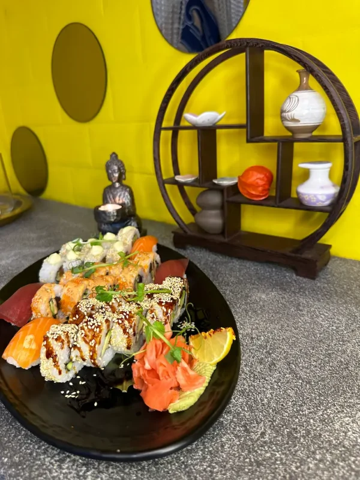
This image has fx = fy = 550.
the lemon wedge camera distance: 49.9 centimeters.
nearer the camera, the buddha statue or pixel x=138, y=269: Pixel x=138, y=269.
the gray ceramic object range from camera: 73.8 centimeters.
pixel x=270, y=5 depth (from camera): 68.2 centimeters.
distance the gray ceramic object at x=210, y=212 to the buddha statue at x=117, y=199: 14.3 centimeters.
viewer distance to pixel x=150, y=106: 86.9 centimeters.
depth to pixel x=195, y=312: 57.4 centimeters.
